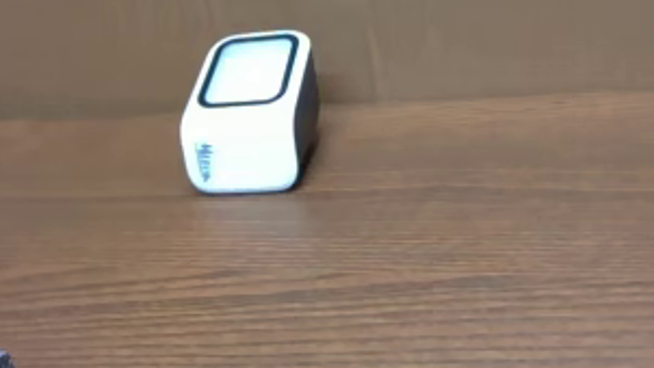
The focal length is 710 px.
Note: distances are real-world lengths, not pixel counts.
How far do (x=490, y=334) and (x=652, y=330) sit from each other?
0.080 metres

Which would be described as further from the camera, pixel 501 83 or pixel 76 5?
pixel 76 5

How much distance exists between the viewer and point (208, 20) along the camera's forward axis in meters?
0.672

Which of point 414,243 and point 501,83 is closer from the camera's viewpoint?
point 414,243

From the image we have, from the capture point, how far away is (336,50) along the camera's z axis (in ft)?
2.135

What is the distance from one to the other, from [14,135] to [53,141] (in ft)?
0.222

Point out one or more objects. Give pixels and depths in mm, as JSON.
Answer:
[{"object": "scanner", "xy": [250, 113], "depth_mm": 524}]

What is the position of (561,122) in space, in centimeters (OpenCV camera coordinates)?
(19.2, -5.0, 56.1)

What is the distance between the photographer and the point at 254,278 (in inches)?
17.66

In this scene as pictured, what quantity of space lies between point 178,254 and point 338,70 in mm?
257

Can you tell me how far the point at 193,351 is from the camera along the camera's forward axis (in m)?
0.399

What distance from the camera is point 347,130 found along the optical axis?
0.618m

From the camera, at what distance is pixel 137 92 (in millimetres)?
737

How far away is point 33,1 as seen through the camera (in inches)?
28.35

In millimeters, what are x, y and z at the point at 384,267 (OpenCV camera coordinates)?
(36, 50, 434)

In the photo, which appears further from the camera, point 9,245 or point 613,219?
point 9,245

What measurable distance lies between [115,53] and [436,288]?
46.2 centimetres

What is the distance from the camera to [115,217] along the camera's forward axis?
0.550m
